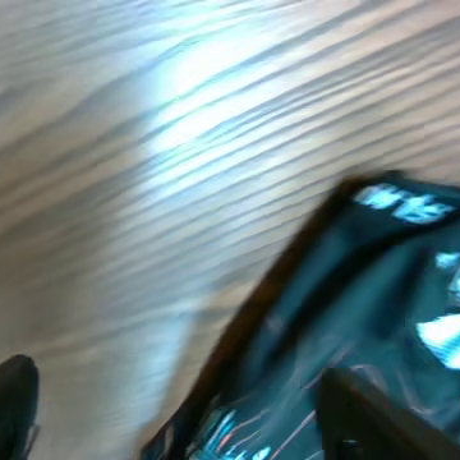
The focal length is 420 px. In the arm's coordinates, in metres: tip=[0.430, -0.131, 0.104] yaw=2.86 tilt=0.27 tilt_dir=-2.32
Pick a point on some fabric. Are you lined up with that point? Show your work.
Fabric: pixel (424, 302)
Spot straight below the gripper: (150, 251)
Offset right in the image: about 0.127 m
Offset up in the image: about -0.021 m
Image right, in the arm's axes = (cos(yaw), sin(yaw)) = (cos(2.86), sin(2.86)) = (-0.961, 0.278)
Image up, in the arm's axes = (-sin(yaw), cos(yaw)) = (-0.278, -0.961)
Move = offset right * image right + offset up * image up = 0.127 * (-0.961, 0.278) + (-0.021) * (-0.278, -0.961) = (-0.116, 0.055) m
New position = tip + move = (0.430, -0.131) + (-0.116, 0.055) = (0.314, -0.076) m
Length of the move = sqrt((-0.116)^2 + 0.055^2) = 0.128 m
Lined up (within 0.02 m)? 0.128 >= 0.02, so no
